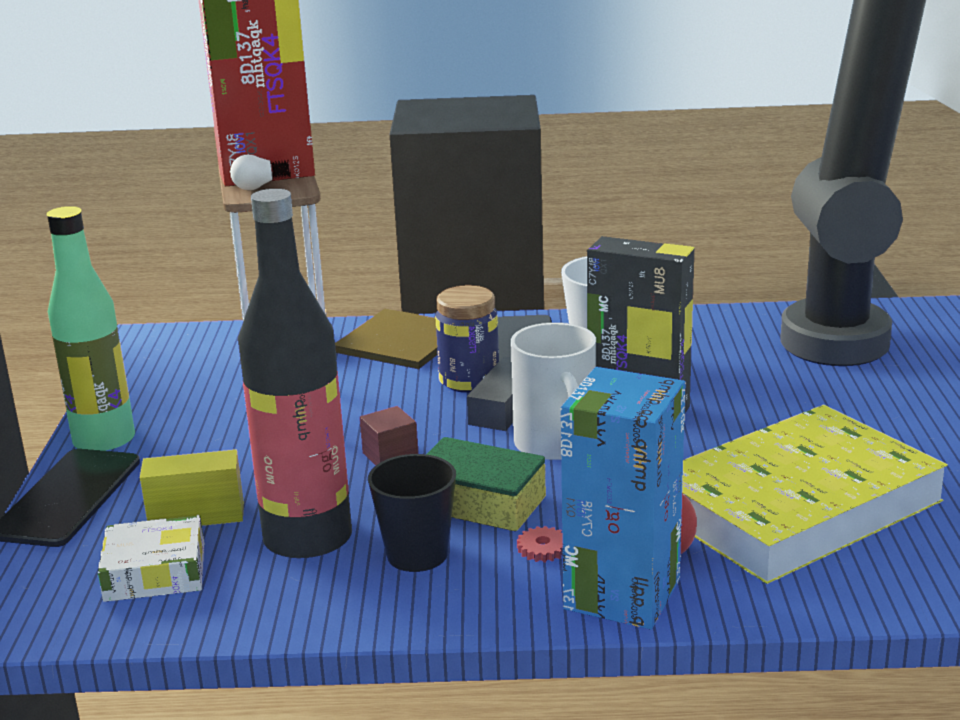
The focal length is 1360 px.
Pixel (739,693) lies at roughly 228 centimetres from the camera.
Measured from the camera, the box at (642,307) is 127 centimetres away.
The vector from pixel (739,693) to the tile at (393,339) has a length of 112 centimetres.
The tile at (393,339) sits 149 centimetres from the camera.
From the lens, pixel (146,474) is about 115 centimetres away.
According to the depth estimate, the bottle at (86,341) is 125 centimetres from the camera.
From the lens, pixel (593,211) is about 454 centimetres away.
